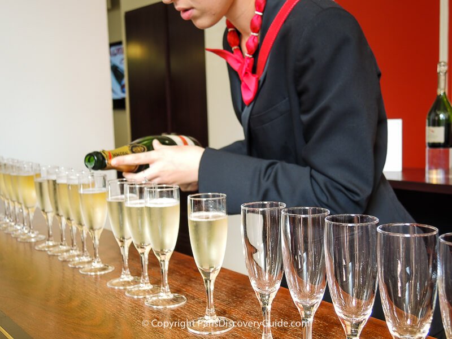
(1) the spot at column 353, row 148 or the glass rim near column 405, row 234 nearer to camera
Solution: glass rim near column 405, row 234
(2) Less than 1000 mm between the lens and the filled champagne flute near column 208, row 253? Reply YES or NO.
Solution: YES
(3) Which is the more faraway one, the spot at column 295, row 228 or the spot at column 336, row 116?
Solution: spot at column 336, row 116
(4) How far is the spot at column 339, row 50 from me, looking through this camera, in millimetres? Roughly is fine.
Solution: 982
